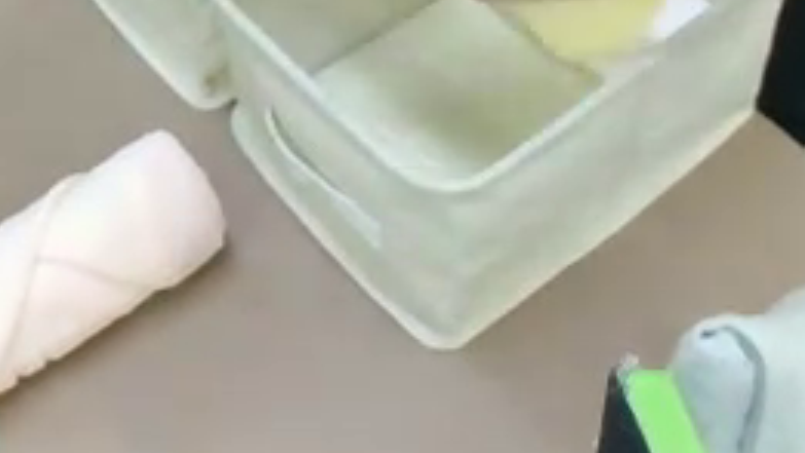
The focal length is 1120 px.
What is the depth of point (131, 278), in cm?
60.4
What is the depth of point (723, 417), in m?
0.39
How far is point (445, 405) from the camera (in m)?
0.59
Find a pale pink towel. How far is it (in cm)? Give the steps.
Pixel: (118, 235)
Edge pixels: (1, 227), (76, 347)
Span in the image = sqrt((76 - 1)^2 + (347 - 227)^2) = 142 px
Physical span: about 7.8 cm
Distance from the camera = focal length * physical span / span in the image = 1120 * 7.8 / 142 = 61.5 cm
